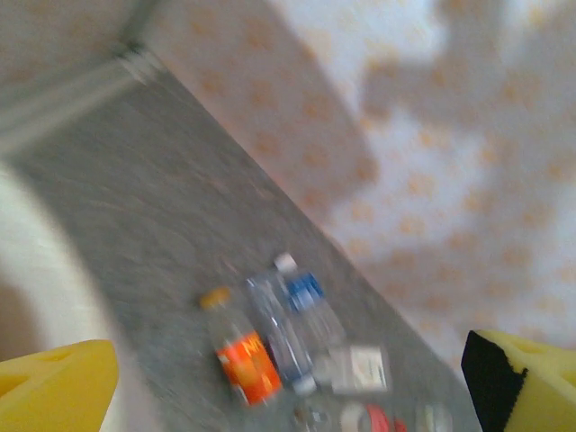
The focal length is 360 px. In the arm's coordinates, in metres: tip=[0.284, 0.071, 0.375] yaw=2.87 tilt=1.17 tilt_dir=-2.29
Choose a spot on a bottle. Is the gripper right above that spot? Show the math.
Bottle: at (250, 373)
Spot straight below the gripper: (7, 400)
Gap right in the picture: about 0.232 m
Gap up in the picture: about 0.036 m
Picture right, in the arm's axes = (cos(yaw), sin(yaw)) = (cos(2.87), sin(2.87)) = (-0.963, 0.268)
Picture up, in the arm's axes = (-sin(yaw), cos(yaw)) = (-0.268, -0.963)
Move = gap right * picture right + gap up * picture up = 0.232 * (-0.963, 0.268) + 0.036 * (-0.268, -0.963) = (-0.233, 0.028) m
New position = tip + move = (0.284, 0.071) + (-0.233, 0.028) = (0.051, 0.099) m
Length of the move = sqrt((-0.233)^2 + 0.028^2) = 0.235 m
Lined up (within 0.02 m)? 0.235 >= 0.02, so no
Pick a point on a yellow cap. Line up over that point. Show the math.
Yellow cap: at (219, 296)
Spot straight below the gripper: (7, 400)
Gap right in the picture: about 0.187 m
Gap up in the picture: about 0.128 m
Picture right, in the arm's axes = (cos(yaw), sin(yaw)) = (cos(2.87), sin(2.87)) = (-0.963, 0.268)
Picture up, in the arm's axes = (-sin(yaw), cos(yaw)) = (-0.268, -0.963)
Move = gap right * picture right + gap up * picture up = 0.187 * (-0.963, 0.268) + 0.128 * (-0.268, -0.963) = (-0.214, -0.073) m
New position = tip + move = (0.284, 0.071) + (-0.214, -0.073) = (0.070, -0.002) m
Length of the move = sqrt((-0.214)^2 + (-0.073)^2) = 0.226 m
Lined up already (within 0.02 m)? 0.226 >= 0.02, so no
